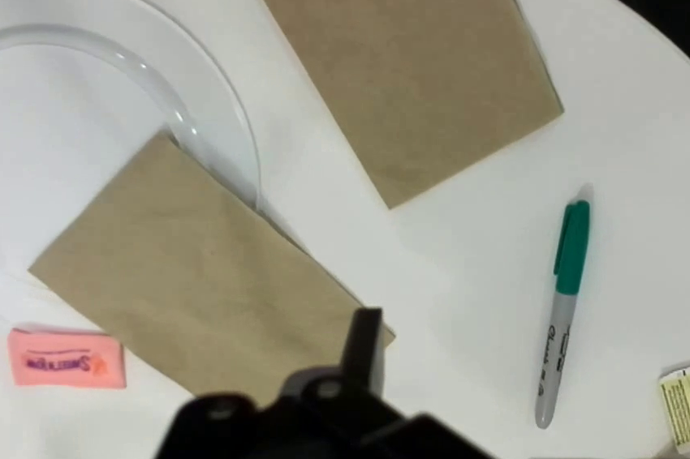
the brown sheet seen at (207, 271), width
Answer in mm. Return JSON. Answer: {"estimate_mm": 135}
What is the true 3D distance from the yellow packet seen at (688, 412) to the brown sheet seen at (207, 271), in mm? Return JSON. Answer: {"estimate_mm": 285}
